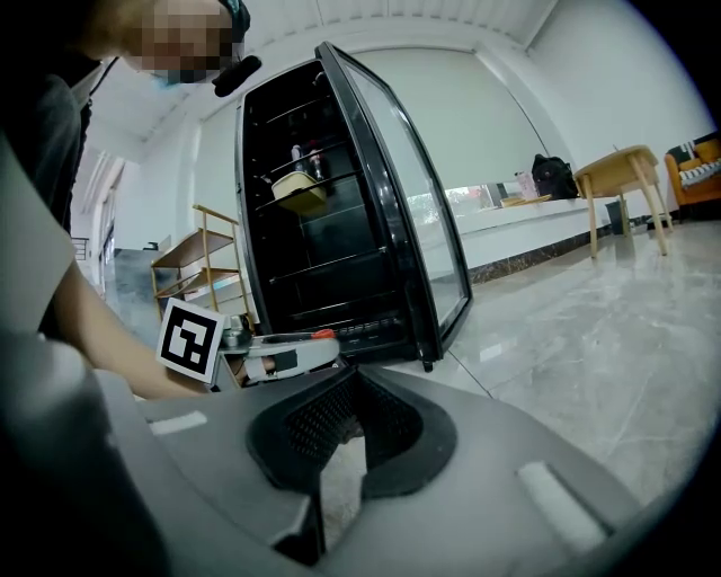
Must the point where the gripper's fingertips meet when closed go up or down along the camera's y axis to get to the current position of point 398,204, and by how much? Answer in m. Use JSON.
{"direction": "up", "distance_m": 0.190}

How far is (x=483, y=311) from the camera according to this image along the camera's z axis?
1.636 feet

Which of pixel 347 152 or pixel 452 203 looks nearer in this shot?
pixel 347 152

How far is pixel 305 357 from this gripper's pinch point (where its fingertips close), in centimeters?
7.9

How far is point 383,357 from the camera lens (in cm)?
36.8

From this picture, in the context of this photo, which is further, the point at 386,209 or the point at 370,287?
the point at 370,287

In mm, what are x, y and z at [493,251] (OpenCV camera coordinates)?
(793, -175, 825)

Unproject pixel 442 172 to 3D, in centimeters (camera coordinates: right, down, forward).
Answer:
(59.7, -76.6, 100.5)

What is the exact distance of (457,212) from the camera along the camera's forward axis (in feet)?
3.529

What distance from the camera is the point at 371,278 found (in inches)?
22.75

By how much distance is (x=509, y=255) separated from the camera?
32.04 inches

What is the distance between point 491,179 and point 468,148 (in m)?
0.303

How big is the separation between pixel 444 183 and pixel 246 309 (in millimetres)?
1576

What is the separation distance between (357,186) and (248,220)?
43.8 cm

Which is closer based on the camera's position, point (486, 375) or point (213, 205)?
point (486, 375)

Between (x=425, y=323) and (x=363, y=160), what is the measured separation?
0.333 meters

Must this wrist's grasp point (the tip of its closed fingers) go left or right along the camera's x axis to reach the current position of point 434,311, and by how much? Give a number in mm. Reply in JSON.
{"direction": "right", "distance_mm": 148}

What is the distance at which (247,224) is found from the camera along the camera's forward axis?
0.397m

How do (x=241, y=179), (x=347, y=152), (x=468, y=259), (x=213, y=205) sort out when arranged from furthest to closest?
(x=213, y=205) > (x=468, y=259) > (x=347, y=152) > (x=241, y=179)

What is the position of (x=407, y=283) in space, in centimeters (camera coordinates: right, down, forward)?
(8.9, 0.2, 29.4)

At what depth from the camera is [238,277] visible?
97.7 centimetres

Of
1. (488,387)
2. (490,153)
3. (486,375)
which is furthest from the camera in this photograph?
(490,153)

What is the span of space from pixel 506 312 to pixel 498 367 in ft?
0.962

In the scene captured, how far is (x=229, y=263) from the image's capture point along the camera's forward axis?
119.6cm

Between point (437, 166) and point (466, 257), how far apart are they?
702 mm

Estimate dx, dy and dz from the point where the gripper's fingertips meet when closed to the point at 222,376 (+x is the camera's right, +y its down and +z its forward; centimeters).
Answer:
(-11.2, 3.1, 1.0)

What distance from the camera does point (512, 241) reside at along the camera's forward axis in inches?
31.76
